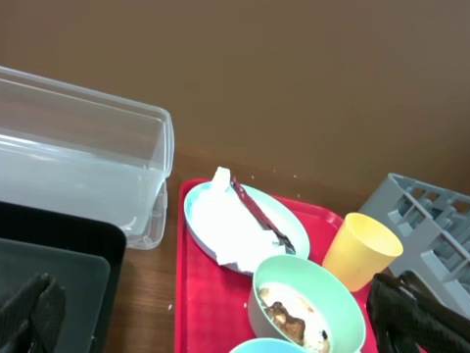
What distance along the pointing axis separates the jaws from the plate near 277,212? Round it. 36 centimeters
Where does the plate sit, left or right, with respect to the gripper? right
What forward advance puts the fingertips level with the bowl near 288,270? Round it. 21 centimeters
teleop check: sideways distance from claw to the bowl near 288,270? Round it. 8 centimeters right
Check whether the cup near 366,246 sits less than 14 centimeters away from the jaw tips. Yes or no? no
I need the distance between the fingertips and the white napkin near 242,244. Round it. 31 centimeters
